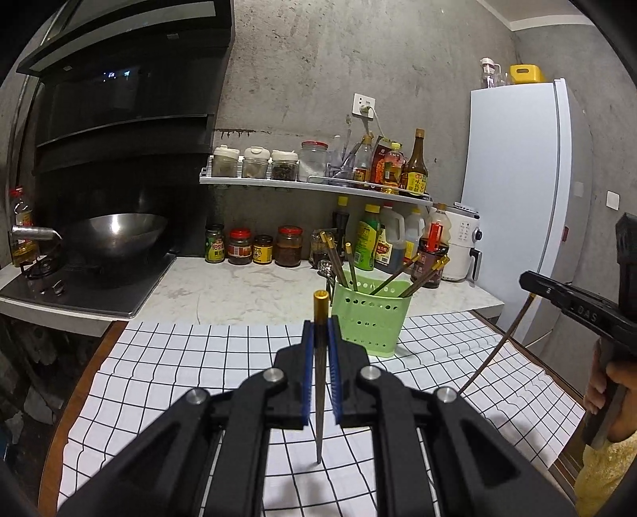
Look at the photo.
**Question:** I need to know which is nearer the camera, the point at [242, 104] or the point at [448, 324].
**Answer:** the point at [448, 324]

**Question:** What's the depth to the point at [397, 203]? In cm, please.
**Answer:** roughly 90.1 centimeters

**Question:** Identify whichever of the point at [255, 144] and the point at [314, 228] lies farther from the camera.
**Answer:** the point at [314, 228]

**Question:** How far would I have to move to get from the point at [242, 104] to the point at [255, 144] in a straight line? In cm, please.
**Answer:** roughly 15.8 centimeters

